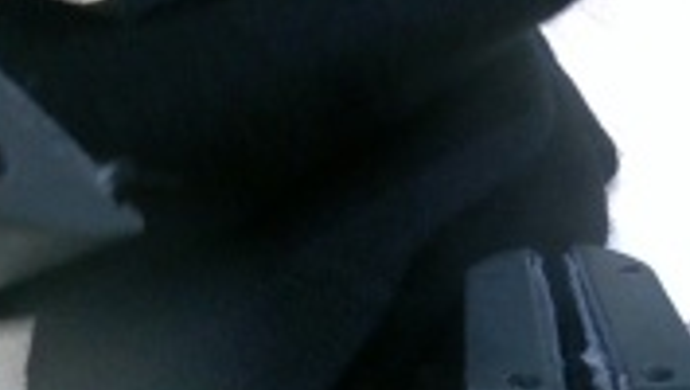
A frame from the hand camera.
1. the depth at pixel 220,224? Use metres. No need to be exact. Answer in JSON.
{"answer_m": 0.09}
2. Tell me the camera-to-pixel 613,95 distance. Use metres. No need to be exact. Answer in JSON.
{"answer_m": 0.14}
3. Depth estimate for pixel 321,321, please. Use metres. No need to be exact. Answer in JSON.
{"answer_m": 0.09}
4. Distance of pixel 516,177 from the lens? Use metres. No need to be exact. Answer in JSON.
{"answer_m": 0.10}
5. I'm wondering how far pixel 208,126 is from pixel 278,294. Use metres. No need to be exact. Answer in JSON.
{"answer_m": 0.02}
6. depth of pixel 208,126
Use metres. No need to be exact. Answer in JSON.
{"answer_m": 0.08}
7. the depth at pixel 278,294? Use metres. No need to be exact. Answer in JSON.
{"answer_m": 0.09}
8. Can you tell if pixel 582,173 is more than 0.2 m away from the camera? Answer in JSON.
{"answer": false}
